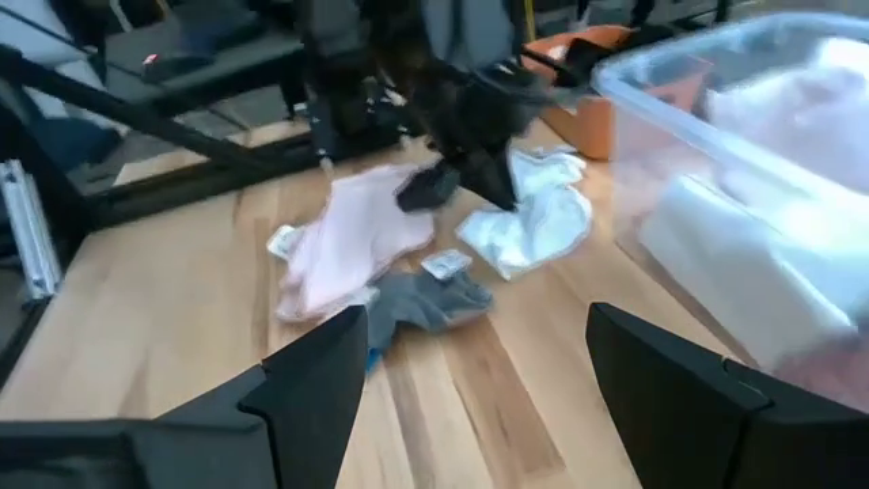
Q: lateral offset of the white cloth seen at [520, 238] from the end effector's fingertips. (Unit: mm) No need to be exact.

Just about 59 mm right.

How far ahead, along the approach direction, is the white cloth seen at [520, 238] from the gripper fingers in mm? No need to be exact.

284 mm from the fingertips.

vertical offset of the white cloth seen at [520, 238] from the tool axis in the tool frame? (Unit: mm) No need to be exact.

Move 81 mm down.

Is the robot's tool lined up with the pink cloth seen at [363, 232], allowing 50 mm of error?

No.

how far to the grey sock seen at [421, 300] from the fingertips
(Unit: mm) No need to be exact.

241 mm.

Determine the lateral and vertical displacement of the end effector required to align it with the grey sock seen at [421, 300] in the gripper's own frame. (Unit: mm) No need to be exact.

Move the gripper 28 mm left and 108 mm down.

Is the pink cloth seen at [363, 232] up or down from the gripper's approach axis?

The gripper should go down.

